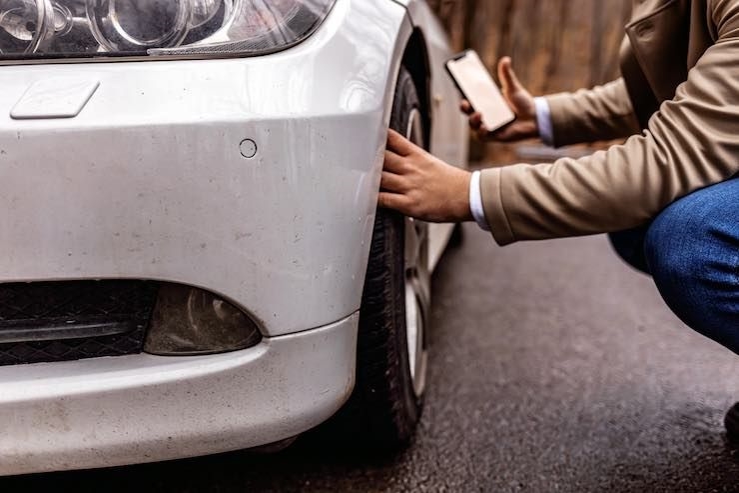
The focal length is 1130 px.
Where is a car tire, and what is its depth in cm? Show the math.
Position in the image: (387, 320)
Edges: (378, 449), (408, 74)
Apparent size = √((408 − 378)² + (449 − 74)²) = 376 px
Physical size ≈ 55.8 cm
Depth = focal length × physical size / apparent size = 1130 × 55.8 / 376 = 167.7 cm
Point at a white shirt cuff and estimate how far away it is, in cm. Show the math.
Position in the image: (477, 202)
Edges: (472, 173), (483, 229)
Apparent size = √((483 − 472)² + (229 − 173)²) = 57 px
Physical size ≈ 8.1 cm
Depth = focal length × physical size / apparent size = 1130 × 8.1 / 57 = 160.6 cm
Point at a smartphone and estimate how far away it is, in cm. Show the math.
Position in the image: (479, 89)
Edges: (456, 55), (504, 125)
Apparent size = √((504 − 456)² + (125 − 55)²) = 85 px
Physical size ≈ 15.8 cm
Depth = focal length × physical size / apparent size = 1130 × 15.8 / 85 = 210.0 cm
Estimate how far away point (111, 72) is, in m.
1.397
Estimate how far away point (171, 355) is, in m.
1.453
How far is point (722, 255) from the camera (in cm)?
152.0
